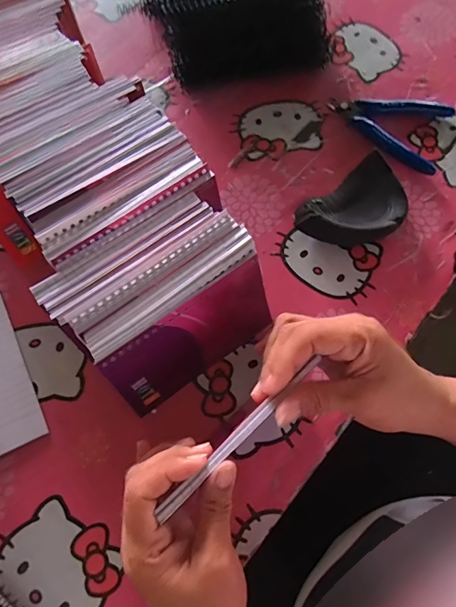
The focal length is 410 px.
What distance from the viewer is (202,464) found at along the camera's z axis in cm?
22.5

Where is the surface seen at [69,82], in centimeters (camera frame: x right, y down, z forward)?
(-12.9, -18.0, 32.6)

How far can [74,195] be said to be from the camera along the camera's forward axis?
0.289m

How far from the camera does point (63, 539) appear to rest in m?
0.279

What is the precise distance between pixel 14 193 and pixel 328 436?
0.294 metres

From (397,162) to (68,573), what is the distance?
17.31 inches

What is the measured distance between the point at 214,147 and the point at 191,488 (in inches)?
12.19

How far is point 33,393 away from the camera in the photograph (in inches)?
12.20

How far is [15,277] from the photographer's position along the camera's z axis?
1.120 feet

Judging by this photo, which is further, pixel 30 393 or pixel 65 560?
pixel 30 393

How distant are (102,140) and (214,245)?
0.125m

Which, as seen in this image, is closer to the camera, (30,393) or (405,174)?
(30,393)

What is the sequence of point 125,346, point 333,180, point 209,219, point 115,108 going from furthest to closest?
point 333,180
point 115,108
point 209,219
point 125,346

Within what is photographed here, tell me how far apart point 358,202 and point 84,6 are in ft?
1.265

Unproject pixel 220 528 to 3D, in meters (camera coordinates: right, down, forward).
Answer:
(-0.004, 0.123, 0.222)

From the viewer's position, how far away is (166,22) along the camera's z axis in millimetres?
410

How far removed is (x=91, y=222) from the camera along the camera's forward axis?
0.280 m

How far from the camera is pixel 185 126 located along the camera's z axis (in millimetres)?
408

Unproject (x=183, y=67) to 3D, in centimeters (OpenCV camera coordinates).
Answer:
(-4.5, -24.3, 41.7)

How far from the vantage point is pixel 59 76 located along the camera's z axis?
328 mm

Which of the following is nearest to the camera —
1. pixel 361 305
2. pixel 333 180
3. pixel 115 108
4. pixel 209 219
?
pixel 209 219

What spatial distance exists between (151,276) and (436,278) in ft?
0.824

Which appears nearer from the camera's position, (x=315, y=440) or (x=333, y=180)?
(x=315, y=440)
